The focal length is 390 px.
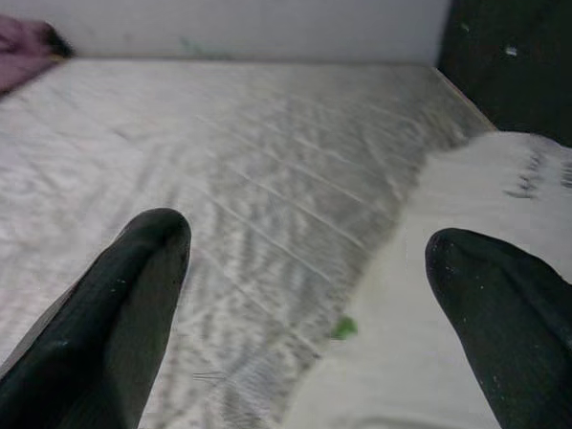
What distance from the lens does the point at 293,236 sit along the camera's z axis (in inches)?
24.47

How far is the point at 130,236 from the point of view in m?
0.082

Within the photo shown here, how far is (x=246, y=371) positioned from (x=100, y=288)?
1.337 feet

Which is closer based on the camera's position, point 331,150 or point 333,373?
point 333,373

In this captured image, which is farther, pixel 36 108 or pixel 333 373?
pixel 36 108

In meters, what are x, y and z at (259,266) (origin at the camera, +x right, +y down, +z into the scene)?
(-0.038, 0.076, 0.566)

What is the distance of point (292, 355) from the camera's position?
45.4 centimetres

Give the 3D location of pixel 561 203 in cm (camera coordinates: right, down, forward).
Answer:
(29.7, -1.2, 41.6)

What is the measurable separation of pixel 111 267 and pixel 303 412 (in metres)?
0.304

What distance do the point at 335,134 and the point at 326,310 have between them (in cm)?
50.5

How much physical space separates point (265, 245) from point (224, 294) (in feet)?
0.362

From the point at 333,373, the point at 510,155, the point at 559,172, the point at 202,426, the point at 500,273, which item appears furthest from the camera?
the point at 510,155

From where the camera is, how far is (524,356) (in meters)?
0.067

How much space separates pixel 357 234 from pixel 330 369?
0.317 meters

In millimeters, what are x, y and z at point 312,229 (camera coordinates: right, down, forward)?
(43, 24, 636)

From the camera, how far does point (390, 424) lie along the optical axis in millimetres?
283

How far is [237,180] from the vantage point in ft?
2.435

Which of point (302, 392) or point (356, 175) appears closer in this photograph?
point (302, 392)

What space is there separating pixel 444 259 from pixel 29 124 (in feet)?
3.529

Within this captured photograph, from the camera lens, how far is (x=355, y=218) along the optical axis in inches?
25.98

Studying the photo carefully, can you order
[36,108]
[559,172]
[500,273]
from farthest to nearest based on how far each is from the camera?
[36,108] > [559,172] > [500,273]

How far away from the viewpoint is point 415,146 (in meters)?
0.868

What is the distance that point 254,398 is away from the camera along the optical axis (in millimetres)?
414
